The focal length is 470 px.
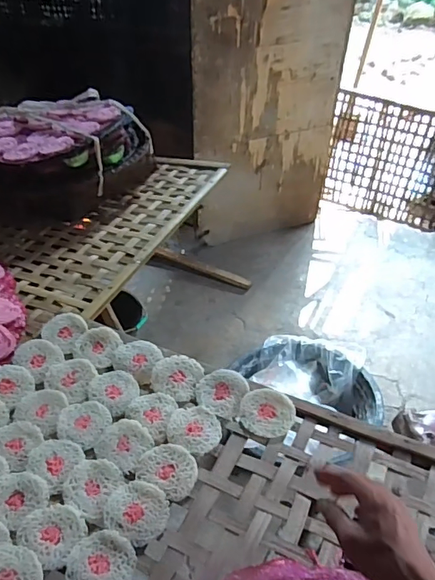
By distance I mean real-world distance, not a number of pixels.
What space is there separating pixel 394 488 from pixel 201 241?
6.305ft

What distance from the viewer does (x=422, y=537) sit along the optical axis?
535mm

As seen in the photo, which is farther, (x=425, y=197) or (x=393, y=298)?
(x=425, y=197)

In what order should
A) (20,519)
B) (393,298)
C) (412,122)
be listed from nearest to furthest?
(20,519) → (393,298) → (412,122)

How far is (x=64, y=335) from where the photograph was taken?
741mm

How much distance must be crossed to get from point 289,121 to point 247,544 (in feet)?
6.513

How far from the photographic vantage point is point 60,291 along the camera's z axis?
883 millimetres

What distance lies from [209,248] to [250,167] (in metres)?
0.432

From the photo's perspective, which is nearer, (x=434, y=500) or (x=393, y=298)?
(x=434, y=500)

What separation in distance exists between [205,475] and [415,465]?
0.911 feet

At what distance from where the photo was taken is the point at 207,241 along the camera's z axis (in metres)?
2.417

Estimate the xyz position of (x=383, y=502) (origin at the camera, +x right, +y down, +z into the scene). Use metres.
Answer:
(0.156, 0.201, 0.424)

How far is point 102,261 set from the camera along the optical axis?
3.058ft

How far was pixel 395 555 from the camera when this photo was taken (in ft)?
1.294

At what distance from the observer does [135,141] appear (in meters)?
1.185

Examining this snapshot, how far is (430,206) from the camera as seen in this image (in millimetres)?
2515

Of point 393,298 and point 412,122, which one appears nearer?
point 393,298

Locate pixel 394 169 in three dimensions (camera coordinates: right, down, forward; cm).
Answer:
(86.6, -56.8, 252.2)

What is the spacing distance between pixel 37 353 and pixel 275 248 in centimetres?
189.9

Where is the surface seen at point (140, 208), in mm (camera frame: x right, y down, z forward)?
(-175, -175, 1086)

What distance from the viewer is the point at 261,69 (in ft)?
6.645

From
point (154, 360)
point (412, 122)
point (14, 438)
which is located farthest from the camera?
point (412, 122)

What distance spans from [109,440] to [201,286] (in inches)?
66.46
